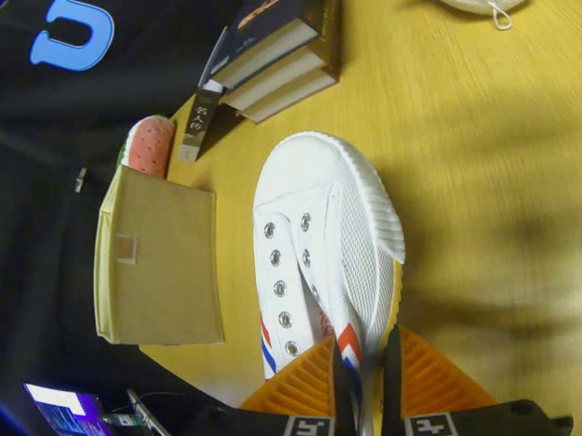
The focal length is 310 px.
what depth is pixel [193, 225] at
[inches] 18.3 in
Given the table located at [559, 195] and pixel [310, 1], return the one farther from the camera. pixel [310, 1]
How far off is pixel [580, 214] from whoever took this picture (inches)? 5.7 in
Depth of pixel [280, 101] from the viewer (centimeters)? 40.7 cm
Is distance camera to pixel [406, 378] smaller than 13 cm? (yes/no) yes
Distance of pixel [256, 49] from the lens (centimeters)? 30.6 cm
